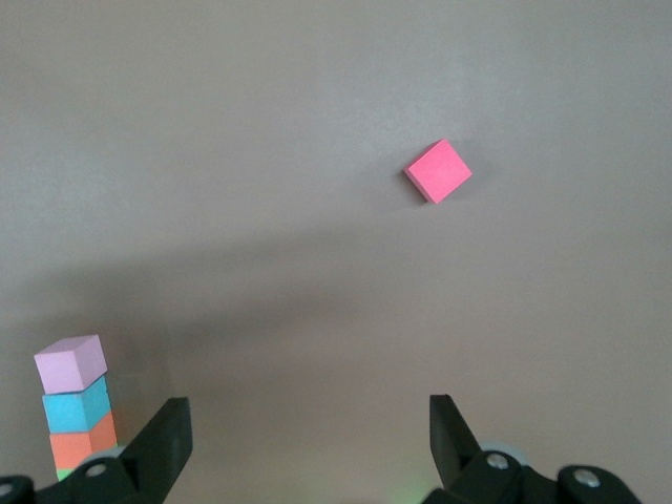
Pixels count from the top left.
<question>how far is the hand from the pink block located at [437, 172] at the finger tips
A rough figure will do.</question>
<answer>41 centimeters</answer>
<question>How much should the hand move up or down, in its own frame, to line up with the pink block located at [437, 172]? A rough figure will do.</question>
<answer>up: 12 centimeters</answer>
